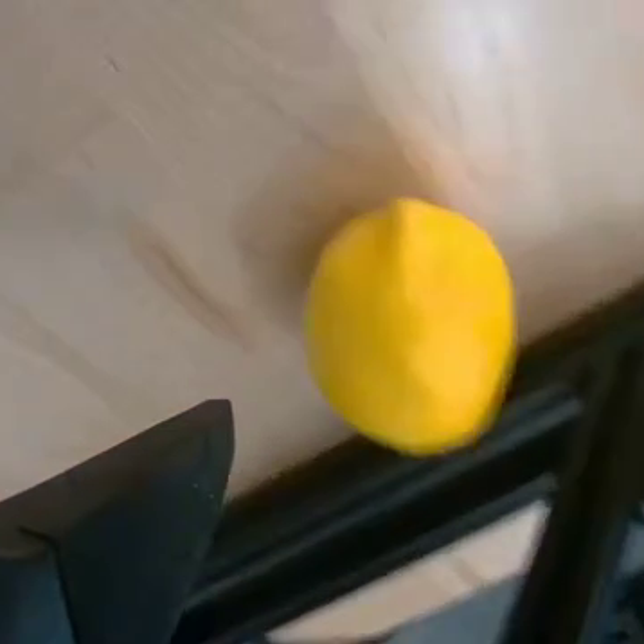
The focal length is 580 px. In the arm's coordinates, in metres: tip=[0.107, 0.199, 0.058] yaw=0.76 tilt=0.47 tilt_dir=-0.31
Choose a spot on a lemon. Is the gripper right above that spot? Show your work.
Lemon: at (412, 294)
Going straight down, the gripper lands at: (415, 341)
Gap right in the picture ≈ 0.001 m
Gap up in the picture ≈ 0.008 m
Picture right, in the arm's axes = (cos(yaw), sin(yaw)) = (cos(0.76), sin(0.76)) = (0.725, 0.689)
Picture up, in the arm's axes = (-sin(yaw), cos(yaw)) = (-0.689, 0.725)
Move = gap right × picture right + gap up × picture up = 0.001 × (0.725, 0.689) + 0.008 × (-0.689, 0.725) = (-0.005, 0.006) m
Target = tip + move = (0.107, 0.199) + (-0.005, 0.006) = (0.102, 0.205) m
Length of the move = √((-0.005)² + 0.006²) = 0.008 m
Lined up (within 0.02 m)? 0.008 < 0.02, so yes
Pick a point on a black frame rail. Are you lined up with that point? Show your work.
Black frame rail: at (369, 506)
Going straight down, the gripper lands at: (415, 341)
Gap right in the picture ≈ -0.008 m
Gap up in the picture ≈ -0.108 m
Picture right, in the arm's axes = (cos(yaw), sin(yaw)) = (cos(0.76), sin(0.76)) = (0.725, 0.689)
Picture up, in the arm's axes = (-sin(yaw), cos(yaw)) = (-0.689, 0.725)
Move = gap right × picture right + gap up × picture up = -0.008 × (0.725, 0.689) + (-0.108) × (-0.689, 0.725) = (0.069, -0.084) m
Target = tip + move = (0.107, 0.199) + (0.069, -0.084) = (0.176, 0.115) m
Length of the move = √(0.069² + (-0.084)²) = 0.109 m
Lined up (within 0.02 m)? 0.109 ≥ 0.02, so no
